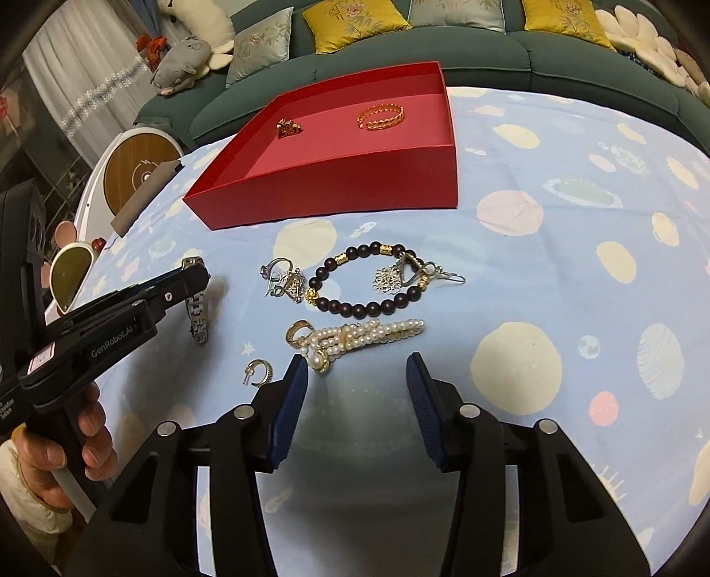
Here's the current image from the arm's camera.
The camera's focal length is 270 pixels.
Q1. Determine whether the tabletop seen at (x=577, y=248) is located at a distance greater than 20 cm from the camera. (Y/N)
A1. N

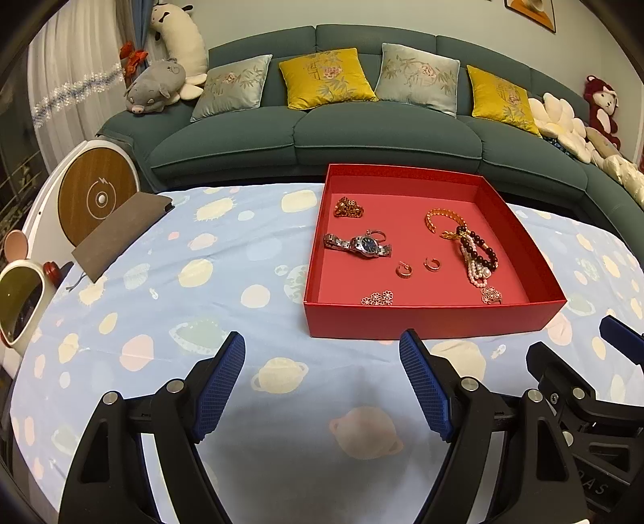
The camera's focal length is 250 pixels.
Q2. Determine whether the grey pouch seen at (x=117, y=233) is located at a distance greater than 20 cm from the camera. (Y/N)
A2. Y

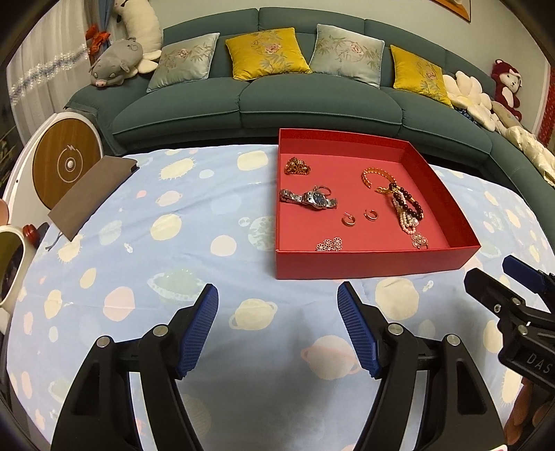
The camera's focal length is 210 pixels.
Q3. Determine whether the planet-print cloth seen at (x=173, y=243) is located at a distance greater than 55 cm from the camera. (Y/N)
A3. N

